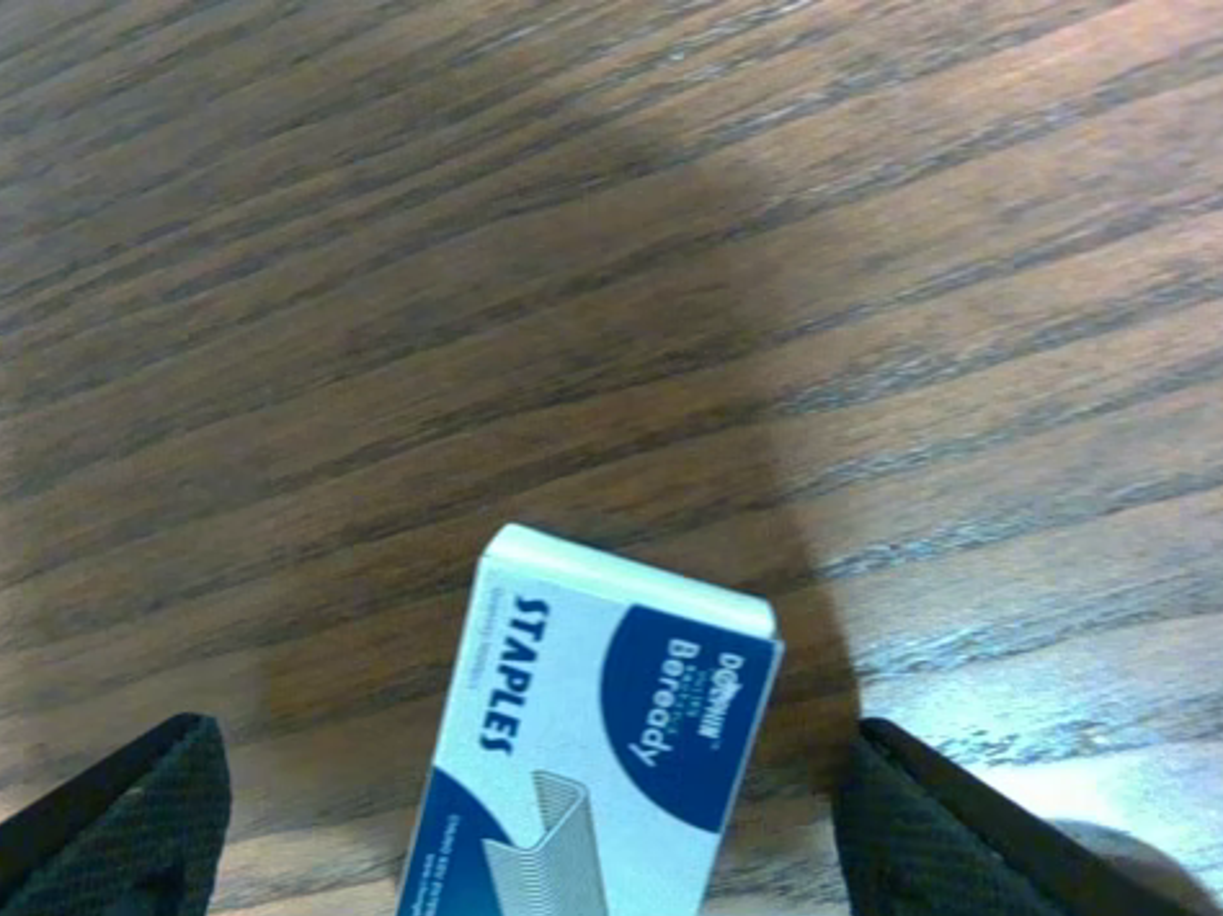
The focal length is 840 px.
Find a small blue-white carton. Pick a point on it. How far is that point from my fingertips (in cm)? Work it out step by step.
Where the fingertips would meet: at (515, 761), depth ~ 9.5 cm
Small blue-white carton: at (617, 656), depth ~ 8.3 cm
Forward = object depth - fingertip depth = 8.3 - 9.5 = -1.2 cm
Right of the fingertips ~ 1.0 cm
Down from the fingertips ~ -1.5 cm
Total distance = sqrt(forward**2 + right**2 + down**2) = sqrt((-1.2)**2 + 1.0**2 + (-1.5)**2) = 2.2 cm
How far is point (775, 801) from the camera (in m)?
0.098
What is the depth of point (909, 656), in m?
0.095
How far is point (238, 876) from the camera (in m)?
0.106
